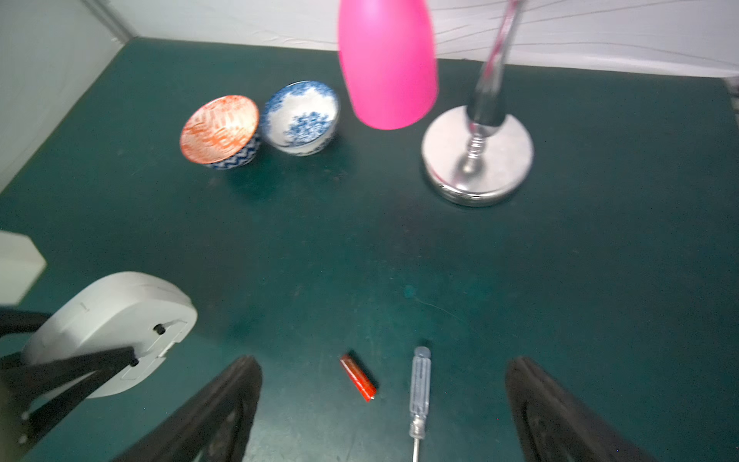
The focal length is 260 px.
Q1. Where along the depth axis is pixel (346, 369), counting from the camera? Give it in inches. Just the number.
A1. 11

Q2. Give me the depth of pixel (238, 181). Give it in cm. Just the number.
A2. 42

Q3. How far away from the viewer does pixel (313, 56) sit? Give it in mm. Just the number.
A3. 524

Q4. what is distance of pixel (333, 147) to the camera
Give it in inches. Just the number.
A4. 17

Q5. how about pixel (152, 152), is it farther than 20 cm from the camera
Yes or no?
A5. yes

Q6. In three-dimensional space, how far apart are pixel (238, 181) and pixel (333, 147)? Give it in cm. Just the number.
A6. 16

